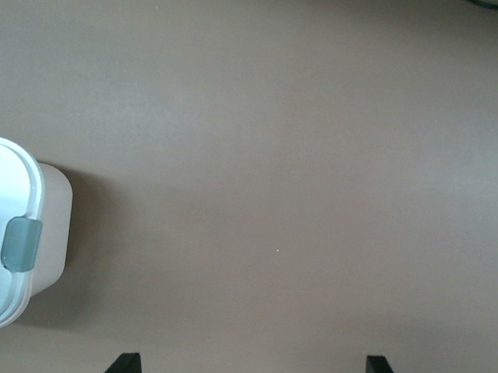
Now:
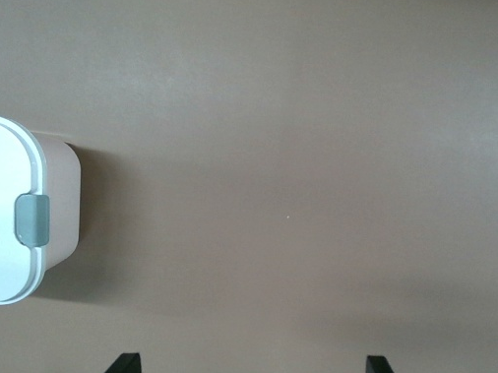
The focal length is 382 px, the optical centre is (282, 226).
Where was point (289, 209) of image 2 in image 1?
[279, 242]
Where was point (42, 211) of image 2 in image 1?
[33, 235]
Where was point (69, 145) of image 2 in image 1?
[63, 172]
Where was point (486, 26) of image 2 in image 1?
[466, 79]
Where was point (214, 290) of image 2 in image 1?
[200, 322]
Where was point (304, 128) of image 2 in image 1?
[296, 165]
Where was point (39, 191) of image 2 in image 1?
[34, 215]
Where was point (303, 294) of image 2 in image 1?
[290, 328]
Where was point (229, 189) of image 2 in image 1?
[220, 221]
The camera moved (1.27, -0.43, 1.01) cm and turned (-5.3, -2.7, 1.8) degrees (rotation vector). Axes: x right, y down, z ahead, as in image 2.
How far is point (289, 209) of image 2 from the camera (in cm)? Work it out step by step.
Match in image 1: (279, 242)
Lens distortion: small
Without the rotation = (279, 242) rotated by (5.3, 2.7, -1.8) degrees = (297, 206)
Parallax in x = 297 - 289 = 8 px, too small to triangulate
Depth: about 60.9 cm
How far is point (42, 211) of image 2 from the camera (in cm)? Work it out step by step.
Match in image 1: (33, 235)
Lens distortion: small
Without the rotation = (33, 235) rotated by (5.3, 2.7, -1.8) degrees = (57, 207)
Parallax in x = 57 - 42 = 15 px
Pixels from centre = 57 - 282 = -225 px
Depth = (focal length * move right - pixels from centre * move ahead) / parallax = (382 * 1.27 - (-225) * 1.01) / 15 = (485.14 - (-227.25)) / 15 = 712.39 / 15 = 47.5 cm
